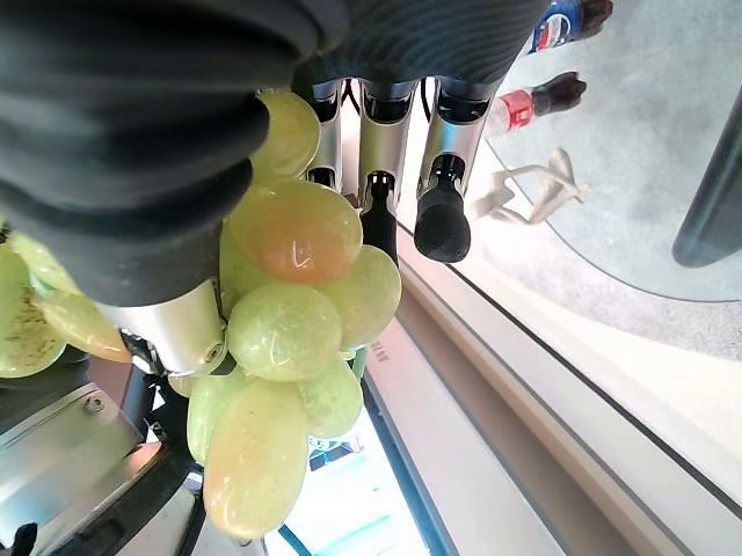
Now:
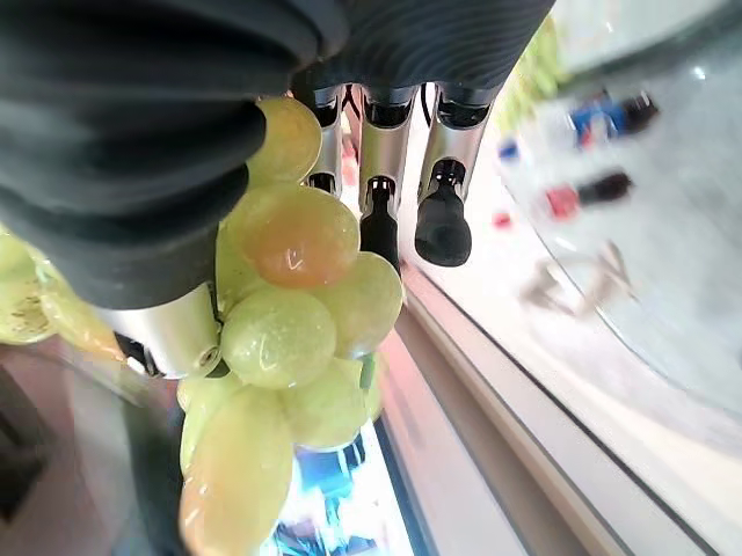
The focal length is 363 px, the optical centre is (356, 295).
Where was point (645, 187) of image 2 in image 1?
[595, 94]
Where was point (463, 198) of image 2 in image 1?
on the gripper
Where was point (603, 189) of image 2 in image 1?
[557, 96]
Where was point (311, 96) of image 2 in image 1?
on the gripper
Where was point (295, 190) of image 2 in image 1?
on the gripper
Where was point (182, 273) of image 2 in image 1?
on the gripper
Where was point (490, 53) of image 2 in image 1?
on the gripper
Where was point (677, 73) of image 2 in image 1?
out of view
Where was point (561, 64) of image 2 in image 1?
out of view
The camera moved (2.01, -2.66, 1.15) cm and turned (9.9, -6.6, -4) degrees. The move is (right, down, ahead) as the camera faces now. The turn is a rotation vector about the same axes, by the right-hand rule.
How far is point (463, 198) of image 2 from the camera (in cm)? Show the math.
Same point in image 1: it moves with the camera, so can't triangulate
Estimated depth ≈ 14.8 cm
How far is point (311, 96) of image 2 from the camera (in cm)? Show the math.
Same point in image 1: it moves with the camera, so can't triangulate
Estimated depth ≈ 9.9 cm
